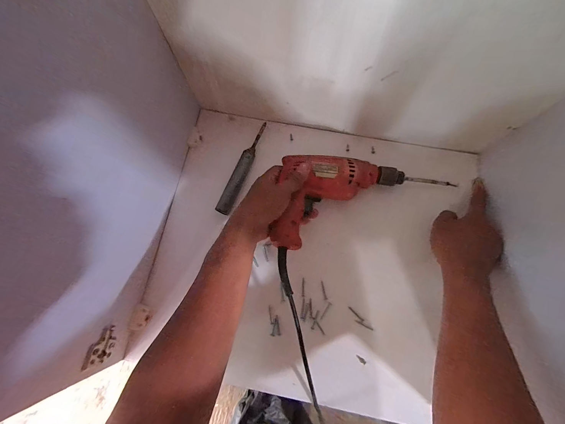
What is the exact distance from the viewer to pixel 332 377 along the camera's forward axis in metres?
0.389

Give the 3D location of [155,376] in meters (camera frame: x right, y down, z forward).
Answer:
(-0.131, 0.169, 0.259)

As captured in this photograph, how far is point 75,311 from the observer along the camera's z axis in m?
0.286

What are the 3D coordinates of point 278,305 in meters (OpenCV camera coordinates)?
(-0.007, 0.161, 0.433)

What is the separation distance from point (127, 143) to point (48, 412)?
599 mm

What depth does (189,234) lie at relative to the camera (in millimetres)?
461

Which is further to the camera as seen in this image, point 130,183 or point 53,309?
point 130,183

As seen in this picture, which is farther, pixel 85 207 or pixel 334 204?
pixel 334 204

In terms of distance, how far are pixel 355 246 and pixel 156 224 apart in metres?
0.333

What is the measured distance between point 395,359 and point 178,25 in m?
0.579

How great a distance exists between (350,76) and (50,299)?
1.466 ft

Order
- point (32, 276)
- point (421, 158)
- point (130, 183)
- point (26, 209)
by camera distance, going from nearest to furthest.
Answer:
point (26, 209) < point (32, 276) < point (130, 183) < point (421, 158)

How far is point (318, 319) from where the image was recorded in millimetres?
410

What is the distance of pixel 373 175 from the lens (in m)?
0.432

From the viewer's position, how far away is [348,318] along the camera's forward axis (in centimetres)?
41.4

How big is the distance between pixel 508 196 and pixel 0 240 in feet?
1.917

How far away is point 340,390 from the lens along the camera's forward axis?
384mm

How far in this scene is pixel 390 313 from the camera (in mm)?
413

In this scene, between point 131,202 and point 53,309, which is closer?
point 53,309

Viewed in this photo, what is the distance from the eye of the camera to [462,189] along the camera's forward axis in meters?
0.454

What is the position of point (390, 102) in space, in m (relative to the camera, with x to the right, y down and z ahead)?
(0.170, -0.172, 0.398)

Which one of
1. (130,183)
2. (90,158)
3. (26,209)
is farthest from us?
(130,183)

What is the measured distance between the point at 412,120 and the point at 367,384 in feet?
1.406
